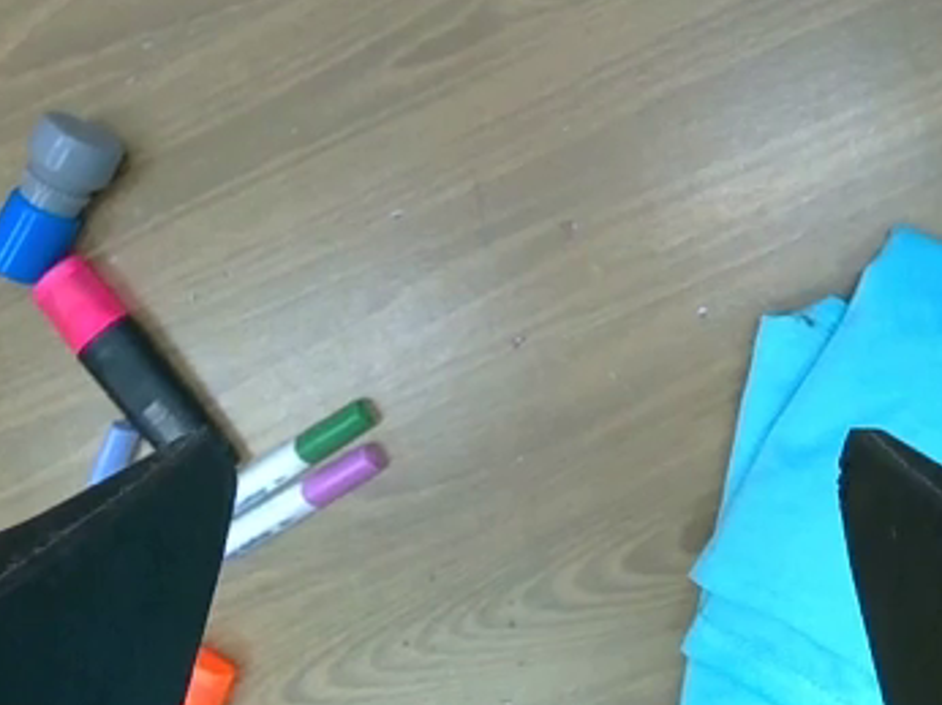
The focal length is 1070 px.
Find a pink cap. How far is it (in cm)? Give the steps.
Position in the image: (72, 295)
Endpoints: (51, 268), (100, 330)
Size in the image = √((100 − 51)² + (330 − 268)²) = 79 px
Physical size ≈ 3.2 cm
Depth = focal length × physical size / size in the image = 1070 × 3.2 / 79 = 43.3 cm
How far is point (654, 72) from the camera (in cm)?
39.9
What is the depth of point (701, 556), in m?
0.377
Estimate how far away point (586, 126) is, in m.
0.403
